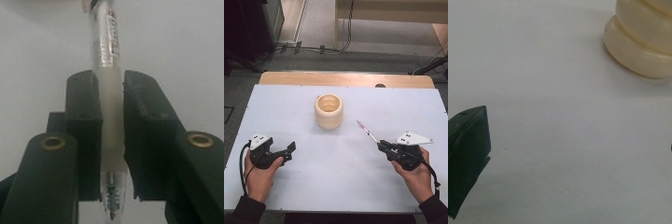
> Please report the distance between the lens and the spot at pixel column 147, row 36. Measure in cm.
23.4 cm
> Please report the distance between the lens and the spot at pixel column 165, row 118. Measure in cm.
7.9 cm
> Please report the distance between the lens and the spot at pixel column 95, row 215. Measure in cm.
16.0 cm
